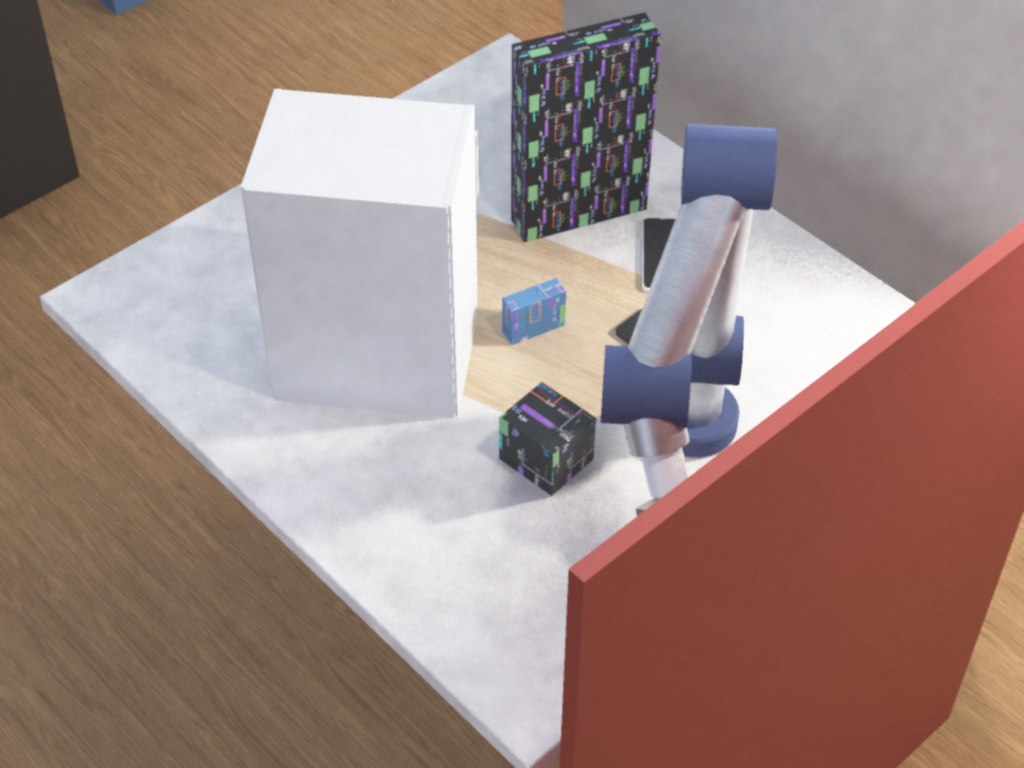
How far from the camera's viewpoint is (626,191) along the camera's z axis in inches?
97.19

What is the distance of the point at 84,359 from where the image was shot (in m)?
3.405

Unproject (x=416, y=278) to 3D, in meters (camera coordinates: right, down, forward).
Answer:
(-0.113, -0.125, 2.067)

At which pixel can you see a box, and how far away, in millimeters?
[546,438], 2118 millimeters

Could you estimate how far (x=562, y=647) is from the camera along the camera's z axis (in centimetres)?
201.7

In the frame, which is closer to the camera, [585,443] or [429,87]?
[585,443]

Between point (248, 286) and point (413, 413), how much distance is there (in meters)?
0.331

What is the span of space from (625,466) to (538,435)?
5.49 inches

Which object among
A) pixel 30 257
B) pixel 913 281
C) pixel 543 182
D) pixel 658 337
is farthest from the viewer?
pixel 30 257

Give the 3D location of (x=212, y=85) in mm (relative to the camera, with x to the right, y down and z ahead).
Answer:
(-681, -678, 3969)

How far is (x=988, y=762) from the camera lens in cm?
282.2

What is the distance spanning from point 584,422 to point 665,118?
845 millimetres

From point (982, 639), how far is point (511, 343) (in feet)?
3.747

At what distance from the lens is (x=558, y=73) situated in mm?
2263

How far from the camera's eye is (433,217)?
1.990 metres

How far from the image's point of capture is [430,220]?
6.544ft

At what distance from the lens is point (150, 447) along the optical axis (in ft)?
10.685
